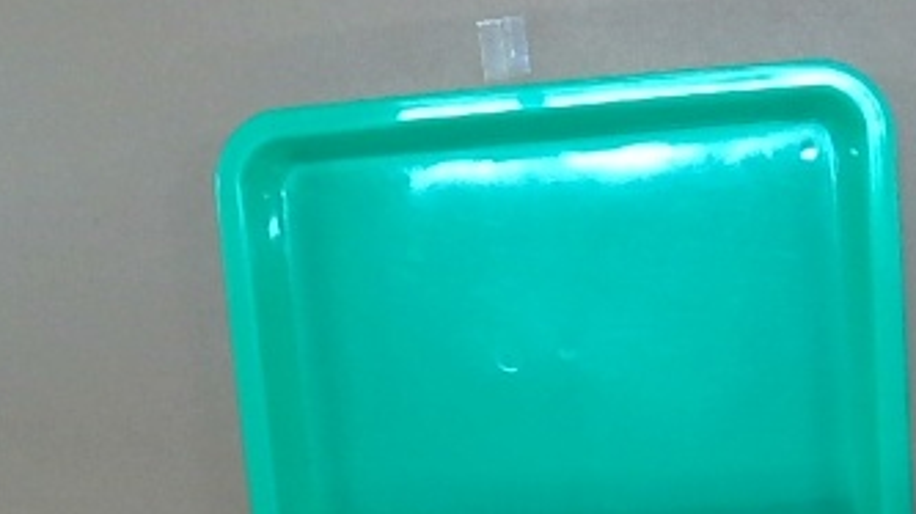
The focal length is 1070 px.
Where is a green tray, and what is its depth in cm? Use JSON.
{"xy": [573, 355], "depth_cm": 55.1}
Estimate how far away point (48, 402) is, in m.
0.575
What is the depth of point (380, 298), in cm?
55.4
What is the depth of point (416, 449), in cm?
56.2
